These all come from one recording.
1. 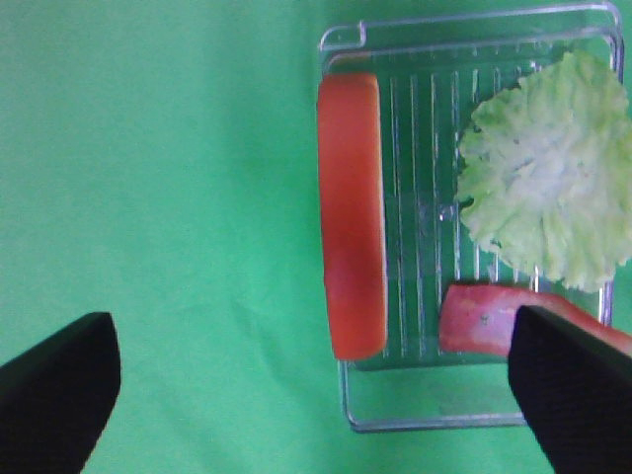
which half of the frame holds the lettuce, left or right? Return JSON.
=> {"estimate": "right"}
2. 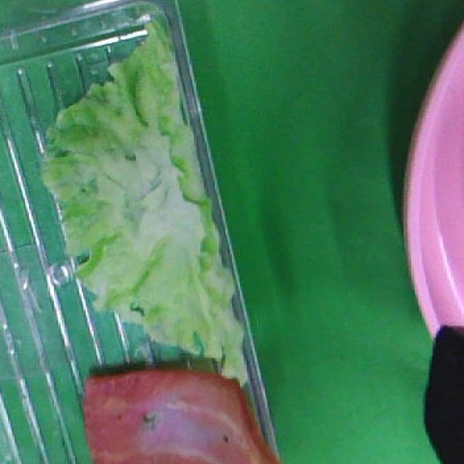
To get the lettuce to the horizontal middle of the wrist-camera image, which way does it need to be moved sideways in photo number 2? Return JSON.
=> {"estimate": "right"}
